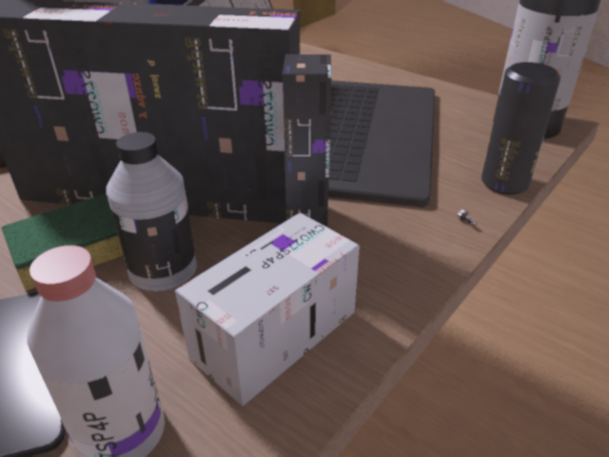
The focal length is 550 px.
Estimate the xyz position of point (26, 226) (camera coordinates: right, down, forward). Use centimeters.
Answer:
(-26.2, -0.2, 51.5)

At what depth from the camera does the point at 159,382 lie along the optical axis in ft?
1.35

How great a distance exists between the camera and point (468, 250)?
533mm

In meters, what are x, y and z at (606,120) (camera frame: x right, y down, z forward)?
(1.355, -0.484, 2.464)

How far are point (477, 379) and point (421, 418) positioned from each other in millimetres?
190

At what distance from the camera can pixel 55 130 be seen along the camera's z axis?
54.2 centimetres

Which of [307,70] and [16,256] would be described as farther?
[16,256]

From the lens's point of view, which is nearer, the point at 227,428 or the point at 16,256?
the point at 227,428

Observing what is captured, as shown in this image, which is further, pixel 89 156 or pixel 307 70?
pixel 89 156

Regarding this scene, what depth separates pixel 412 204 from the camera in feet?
1.94

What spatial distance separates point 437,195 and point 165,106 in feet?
1.00

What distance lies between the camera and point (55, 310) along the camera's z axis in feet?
0.95

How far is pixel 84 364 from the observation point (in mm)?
294

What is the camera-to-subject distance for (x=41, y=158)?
22.27 inches

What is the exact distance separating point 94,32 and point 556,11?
0.49m

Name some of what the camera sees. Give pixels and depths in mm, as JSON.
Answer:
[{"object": "sponge", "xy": [63, 230], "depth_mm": 509}, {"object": "box", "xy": [268, 305], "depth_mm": 371}, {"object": "can", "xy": [520, 126], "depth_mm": 557}]

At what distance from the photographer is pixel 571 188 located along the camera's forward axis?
2.03m

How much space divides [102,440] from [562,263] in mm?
1639
